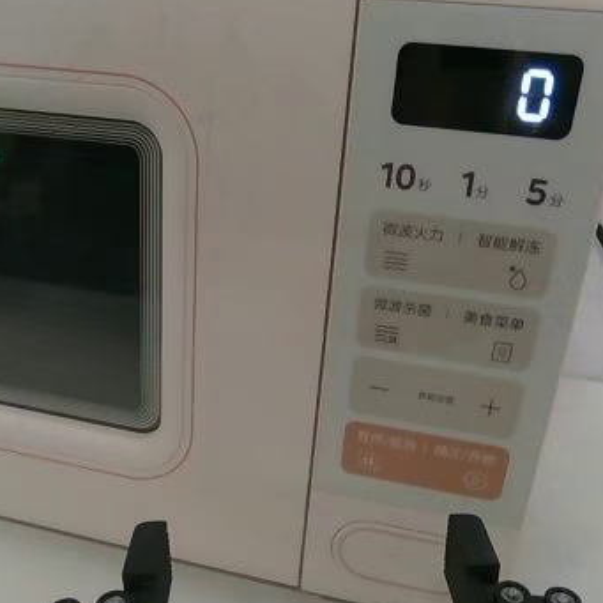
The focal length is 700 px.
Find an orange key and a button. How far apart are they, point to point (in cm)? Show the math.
Orange key: pixel (427, 457), depth ≈ 25.7 cm
Button: pixel (391, 556), depth ≈ 27.7 cm
Offset in the image plane ≈ 4.5 cm
Depth offset = 27.7 - 25.7 = 2.0 cm
Distance = √(offset in the image plane² + depth offset²) = √(4.5² + 2.0²) = 4.9 cm
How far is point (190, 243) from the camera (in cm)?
24.8
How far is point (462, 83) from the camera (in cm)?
20.9
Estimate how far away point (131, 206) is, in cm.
25.4
